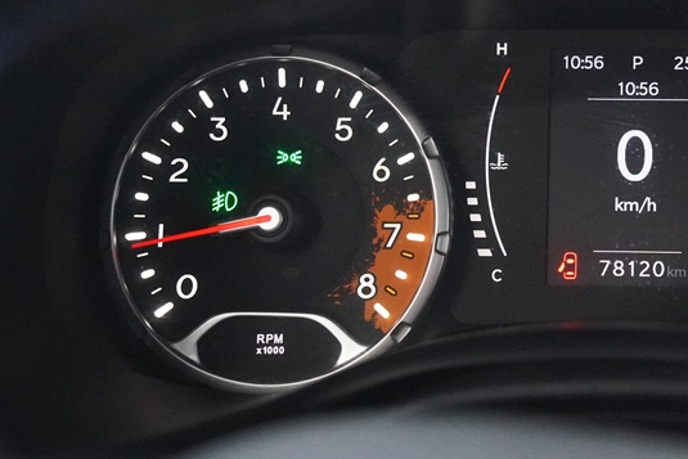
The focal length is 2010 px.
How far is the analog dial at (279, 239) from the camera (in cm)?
61.0
